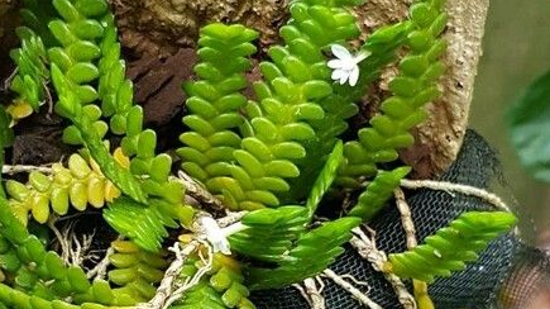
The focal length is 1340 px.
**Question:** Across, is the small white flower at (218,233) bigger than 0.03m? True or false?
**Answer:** false

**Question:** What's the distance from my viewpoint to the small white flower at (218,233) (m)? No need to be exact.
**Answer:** 0.66m

